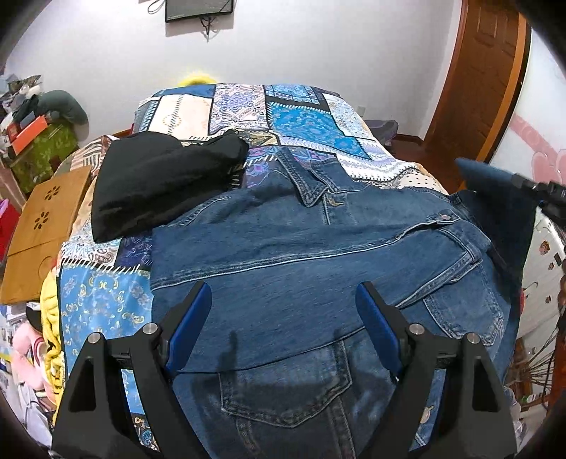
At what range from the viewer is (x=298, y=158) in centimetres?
39.0

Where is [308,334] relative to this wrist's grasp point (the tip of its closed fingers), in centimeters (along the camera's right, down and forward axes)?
(2.4, 6.3, 5.1)

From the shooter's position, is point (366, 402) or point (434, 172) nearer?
point (366, 402)

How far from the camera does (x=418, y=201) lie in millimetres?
318

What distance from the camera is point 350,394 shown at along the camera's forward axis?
123 millimetres

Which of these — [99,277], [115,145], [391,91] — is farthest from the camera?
[391,91]

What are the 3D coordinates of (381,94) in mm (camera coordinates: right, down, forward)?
(836, -1135, 1448)

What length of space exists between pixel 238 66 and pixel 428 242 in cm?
142.2

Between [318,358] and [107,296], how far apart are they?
27.1 cm

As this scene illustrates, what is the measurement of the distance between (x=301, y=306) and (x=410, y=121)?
7.573ft

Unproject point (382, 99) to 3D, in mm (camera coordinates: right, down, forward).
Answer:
(853, -1108, 1493)

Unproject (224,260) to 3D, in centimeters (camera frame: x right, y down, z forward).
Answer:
(-6.7, 3.7, 23.9)

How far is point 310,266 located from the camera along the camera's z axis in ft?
0.76

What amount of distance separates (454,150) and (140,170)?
7.367ft

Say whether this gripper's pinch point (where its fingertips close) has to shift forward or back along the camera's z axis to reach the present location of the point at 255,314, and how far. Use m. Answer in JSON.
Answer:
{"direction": "forward", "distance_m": 0.065}

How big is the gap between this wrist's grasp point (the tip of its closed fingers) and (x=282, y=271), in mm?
99

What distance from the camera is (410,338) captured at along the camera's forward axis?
0.06m

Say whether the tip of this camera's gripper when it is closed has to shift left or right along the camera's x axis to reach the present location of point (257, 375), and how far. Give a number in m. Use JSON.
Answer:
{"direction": "left", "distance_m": 0.022}

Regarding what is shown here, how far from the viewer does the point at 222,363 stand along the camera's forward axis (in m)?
0.16

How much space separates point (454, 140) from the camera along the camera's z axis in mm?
1426

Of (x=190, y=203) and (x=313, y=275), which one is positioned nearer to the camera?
(x=313, y=275)

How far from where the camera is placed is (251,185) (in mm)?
336

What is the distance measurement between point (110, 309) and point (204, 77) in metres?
1.40

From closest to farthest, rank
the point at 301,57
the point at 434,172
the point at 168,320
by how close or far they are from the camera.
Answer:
the point at 168,320 → the point at 301,57 → the point at 434,172

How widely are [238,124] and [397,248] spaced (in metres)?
0.50

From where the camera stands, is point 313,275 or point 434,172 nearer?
point 313,275

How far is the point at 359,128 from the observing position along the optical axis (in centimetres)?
64.8
